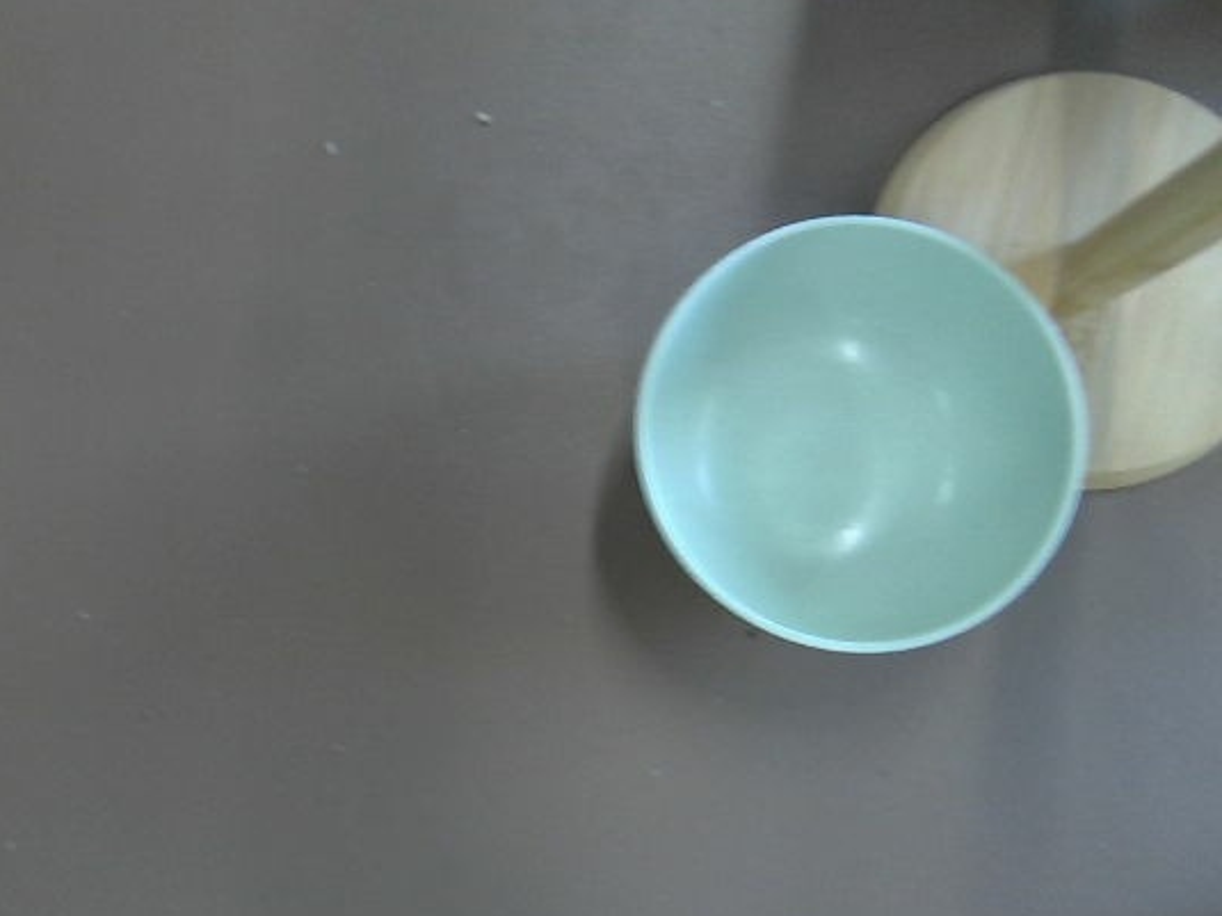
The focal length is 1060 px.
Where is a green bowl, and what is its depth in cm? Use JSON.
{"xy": [859, 426], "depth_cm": 36.5}
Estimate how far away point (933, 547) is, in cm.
34.7
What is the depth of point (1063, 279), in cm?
36.3
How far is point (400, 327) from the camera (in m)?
0.381
